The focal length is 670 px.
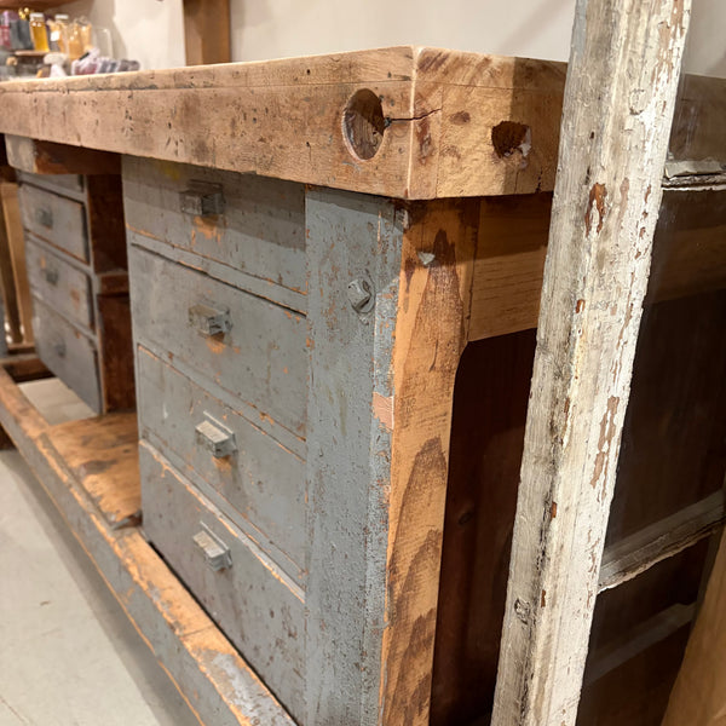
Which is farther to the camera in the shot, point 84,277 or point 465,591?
point 84,277

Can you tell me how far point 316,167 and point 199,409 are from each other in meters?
0.54

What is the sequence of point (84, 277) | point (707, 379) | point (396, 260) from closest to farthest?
point (396, 260) < point (707, 379) < point (84, 277)

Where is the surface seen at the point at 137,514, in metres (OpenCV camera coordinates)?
(-0.44, 0.30, 1.31)

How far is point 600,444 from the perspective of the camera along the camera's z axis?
1.77ft

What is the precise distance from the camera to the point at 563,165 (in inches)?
18.8

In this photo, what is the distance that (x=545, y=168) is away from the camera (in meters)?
0.57

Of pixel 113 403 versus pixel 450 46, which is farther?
pixel 113 403

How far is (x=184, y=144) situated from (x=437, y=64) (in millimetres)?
387

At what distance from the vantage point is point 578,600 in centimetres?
59

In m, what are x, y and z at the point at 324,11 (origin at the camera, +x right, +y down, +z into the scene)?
(-0.09, -0.83, 1.59)

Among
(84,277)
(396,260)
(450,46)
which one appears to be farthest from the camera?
(84,277)

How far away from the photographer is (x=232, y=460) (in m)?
0.94

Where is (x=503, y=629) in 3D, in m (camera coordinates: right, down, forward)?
(0.13, 0.24, 0.61)

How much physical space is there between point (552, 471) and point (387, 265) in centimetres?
21

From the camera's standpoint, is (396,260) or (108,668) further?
(108,668)

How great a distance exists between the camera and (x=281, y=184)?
0.73 m

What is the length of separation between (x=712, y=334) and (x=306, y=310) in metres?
0.41

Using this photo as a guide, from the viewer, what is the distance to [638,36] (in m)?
0.44

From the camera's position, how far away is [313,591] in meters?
0.75

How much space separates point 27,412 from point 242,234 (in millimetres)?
1231

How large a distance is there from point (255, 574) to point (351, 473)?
36 cm

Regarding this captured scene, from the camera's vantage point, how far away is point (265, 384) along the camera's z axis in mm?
830
